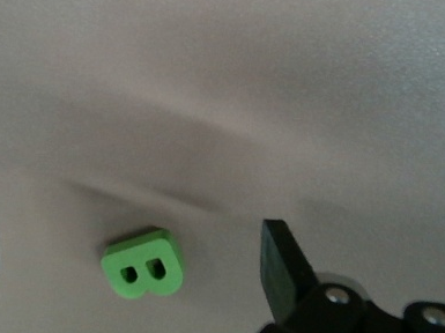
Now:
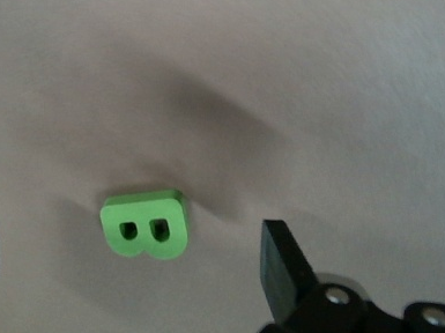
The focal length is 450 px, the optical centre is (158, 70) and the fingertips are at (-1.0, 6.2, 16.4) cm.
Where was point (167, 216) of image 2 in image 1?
[160, 255]
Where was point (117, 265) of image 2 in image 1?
[127, 308]
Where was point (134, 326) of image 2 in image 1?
out of view
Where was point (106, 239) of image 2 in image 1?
[111, 287]
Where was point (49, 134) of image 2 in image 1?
[46, 201]
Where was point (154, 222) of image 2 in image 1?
[150, 263]
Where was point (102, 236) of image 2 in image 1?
[106, 285]
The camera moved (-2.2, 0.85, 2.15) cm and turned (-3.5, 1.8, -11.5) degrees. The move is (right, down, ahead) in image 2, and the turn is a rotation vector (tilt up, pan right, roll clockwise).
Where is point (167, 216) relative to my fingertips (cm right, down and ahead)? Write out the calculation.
In image 1: (160, 255)
Lens distortion: small
Without the rotation = (160, 255) rotated by (3.5, -1.8, 11.5) degrees = (113, 219)
Disparity in x = 113 - 167 = -54 px
Pixels from centre = 113 - 158 = -45 px
Depth = (focal length × move right - pixels from centre × move ahead) / disparity = (450 × (-2.2) - (-45) × 2.15) / (-54) = (-990 - (-96.75)) / (-54) = -893.25 / (-54) = 16.5 cm
Right of the camera = (x - centre x) × depth / focal length = (167 - 158) × 16.5 / 450 = 0.3 cm
Down from the camera = (y - centre y) × depth / focal length = (216 - 70) × 16.5 / 450 = 5.4 cm
From the fingertips = (right, down, depth) - fingertips = (0.3, 5.4, 16.5) - (-1.0, 6.2, 16.4) = (1.3, -0.8, 0.1) cm
Between the fingers? yes
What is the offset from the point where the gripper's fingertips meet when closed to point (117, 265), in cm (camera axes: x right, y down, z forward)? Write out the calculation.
In image 1: (127, 308)
Lens distortion: small
Without the rotation = (127, 308) rotated by (3.5, -1.8, 11.5) degrees = (71, 263)
Disparity in x = 71 - 117 = -46 px
Pixels from centre = 71 - 158 = -87 px
Depth = (focal length × move right - pixels from centre × move ahead) / disparity = (450 × (-2.2) - (-87) × 2.15) / (-46) = (-990 - (-187.05)) / (-46) = -802.95 / (-46) = 17.5 cm
Right of the camera = (x - centre x) × depth / focal length = (117 - 158) × 17.5 / 450 = -1.6 cm
Down from the camera = (y - centre y) × depth / focal length = (265 - 70) × 17.5 / 450 = 7.6 cm
From the fingertips = (right, down, depth) - fingertips = (-1.6, 7.6, 17.5) - (-1.0, 6.2, 16.4) = (-0.6, 1.4, 1.1) cm
Between the fingers? maybe
